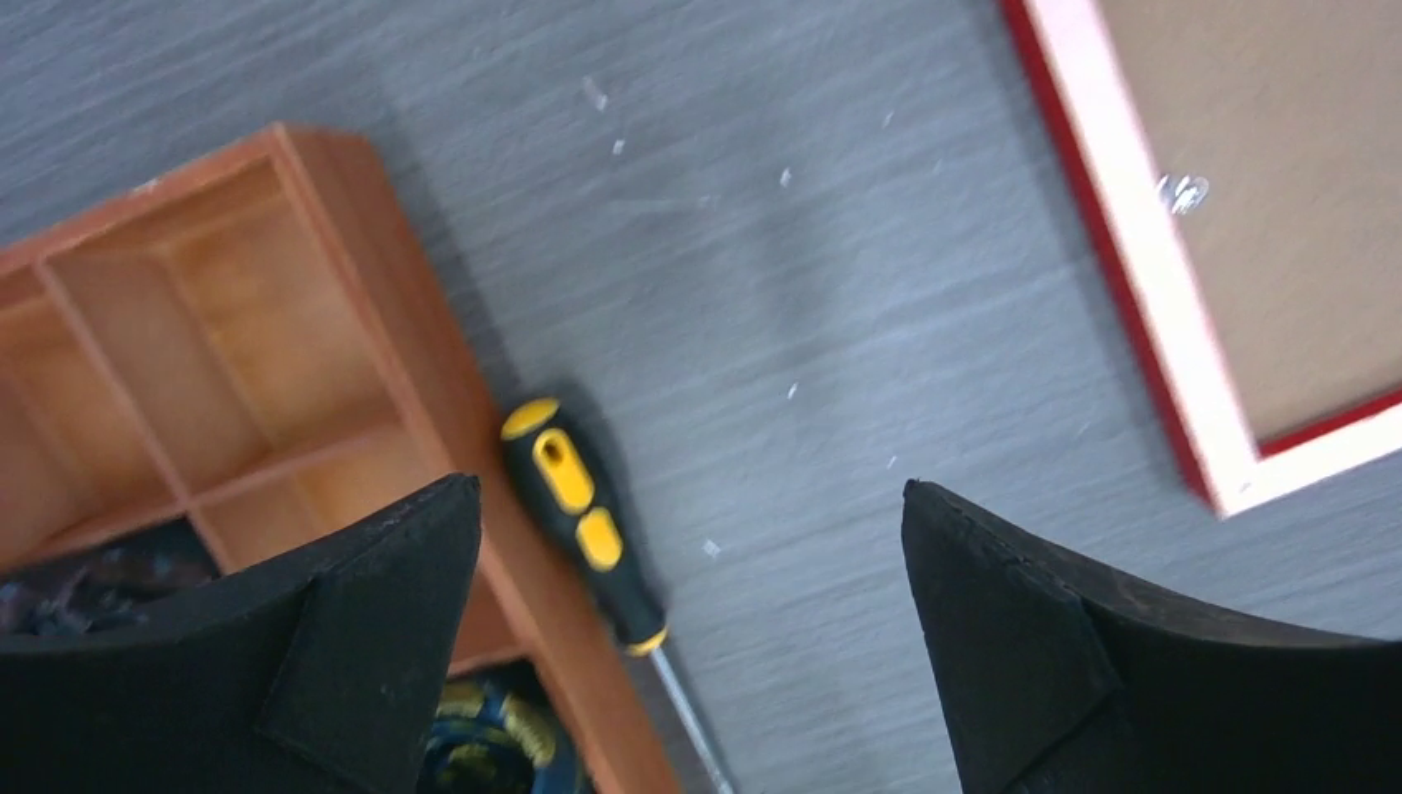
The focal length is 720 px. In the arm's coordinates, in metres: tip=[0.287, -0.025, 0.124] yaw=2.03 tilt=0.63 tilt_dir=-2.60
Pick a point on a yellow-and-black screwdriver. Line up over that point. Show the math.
Yellow-and-black screwdriver: at (579, 513)
Spot straight below the gripper: (712, 376)
Error right in the image ≈ -0.045 m
Error up in the image ≈ -0.043 m
Image right, in the arm's axes = (cos(yaw), sin(yaw)) = (cos(2.03), sin(2.03)) = (-0.443, 0.896)
Image up, in the arm's axes = (-sin(yaw), cos(yaw)) = (-0.896, -0.443)
Move = error right × image right + error up × image up = -0.045 × (-0.443, 0.896) + (-0.043) × (-0.896, -0.443) = (0.058, -0.021) m
Goal = tip + move = (0.287, -0.025) + (0.058, -0.021) = (0.345, -0.046) m
Length of the move = √(0.058² + (-0.021)²) = 0.062 m
Already lined up (within 0.02 m)? 0.062 ≥ 0.02, so no
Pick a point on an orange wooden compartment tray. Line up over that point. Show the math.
Orange wooden compartment tray: at (372, 282)
Spot straight below the gripper: (712, 376)
Error right in the image ≈ -0.098 m
Error up in the image ≈ 0.037 m
Image right, in the arm's axes = (cos(yaw), sin(yaw)) = (cos(2.03), sin(2.03)) = (-0.443, 0.896)
Image up, in the arm's axes = (-sin(yaw), cos(yaw)) = (-0.896, -0.443)
Move = error right × image right + error up × image up = -0.098 × (-0.443, 0.896) + 0.037 × (-0.896, -0.443) = (0.010, -0.104) m
Goal = tip + move = (0.287, -0.025) + (0.010, -0.104) = (0.297, -0.129) m
Length of the move = √(0.010² + (-0.104)²) = 0.104 m
Already lined up (within 0.02 m)? 0.104 ≥ 0.02, so no
